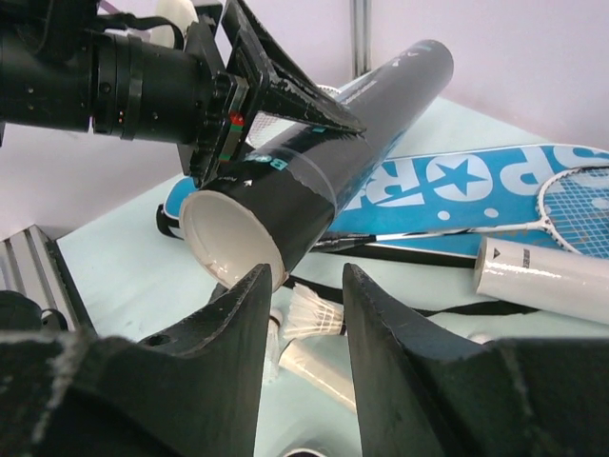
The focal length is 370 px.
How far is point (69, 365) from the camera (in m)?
0.033
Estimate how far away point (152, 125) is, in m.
0.212
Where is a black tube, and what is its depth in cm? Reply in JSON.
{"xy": [297, 181], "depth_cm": 20.2}
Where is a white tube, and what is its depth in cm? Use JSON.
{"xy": [565, 283], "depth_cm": 35.8}
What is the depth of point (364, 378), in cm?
9.5
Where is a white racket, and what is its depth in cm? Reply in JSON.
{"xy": [574, 197], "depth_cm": 48.5}
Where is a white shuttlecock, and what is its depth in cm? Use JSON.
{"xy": [314, 316], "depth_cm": 39.2}
